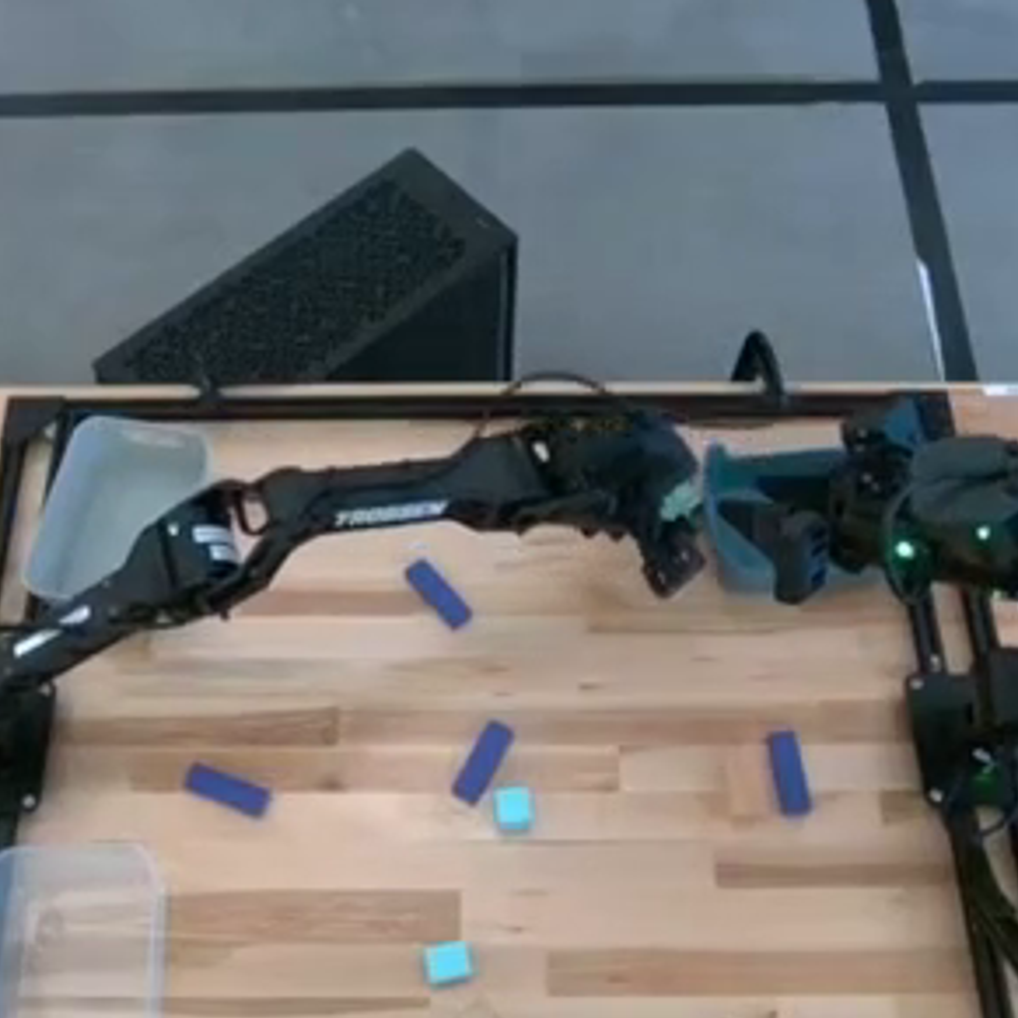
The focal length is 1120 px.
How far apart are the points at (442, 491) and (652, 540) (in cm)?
23.5
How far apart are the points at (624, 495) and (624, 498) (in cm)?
0.6
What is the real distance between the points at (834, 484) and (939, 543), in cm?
11.4
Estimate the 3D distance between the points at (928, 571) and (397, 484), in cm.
38.2
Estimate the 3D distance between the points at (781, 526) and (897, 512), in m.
0.080
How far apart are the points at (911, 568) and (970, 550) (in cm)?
6.9
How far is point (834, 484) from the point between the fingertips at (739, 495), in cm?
6.6
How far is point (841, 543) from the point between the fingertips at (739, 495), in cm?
9.8
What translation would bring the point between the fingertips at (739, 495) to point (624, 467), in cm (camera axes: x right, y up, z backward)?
-7.3, 2.8, -8.3
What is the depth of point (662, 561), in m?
0.987
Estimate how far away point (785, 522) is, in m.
0.699
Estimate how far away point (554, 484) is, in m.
0.940
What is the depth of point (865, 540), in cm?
73.3
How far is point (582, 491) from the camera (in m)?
0.895
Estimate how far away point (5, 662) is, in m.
0.897
